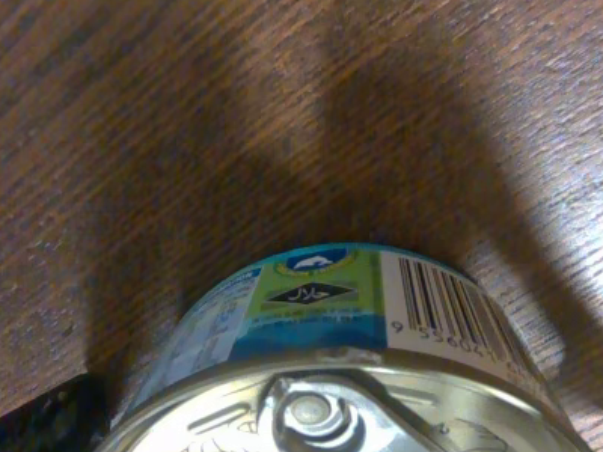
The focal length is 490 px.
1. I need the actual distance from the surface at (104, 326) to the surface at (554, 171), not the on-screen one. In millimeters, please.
85 mm.
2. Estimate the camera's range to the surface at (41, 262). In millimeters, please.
93 mm.
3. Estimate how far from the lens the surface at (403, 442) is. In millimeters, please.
62 mm.
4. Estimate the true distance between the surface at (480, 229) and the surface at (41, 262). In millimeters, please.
78 mm.
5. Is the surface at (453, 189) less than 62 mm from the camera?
No.
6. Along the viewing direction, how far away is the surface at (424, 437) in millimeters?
62 mm.
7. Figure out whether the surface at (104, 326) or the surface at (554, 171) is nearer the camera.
The surface at (554, 171).
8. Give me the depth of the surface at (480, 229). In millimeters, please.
81 mm.
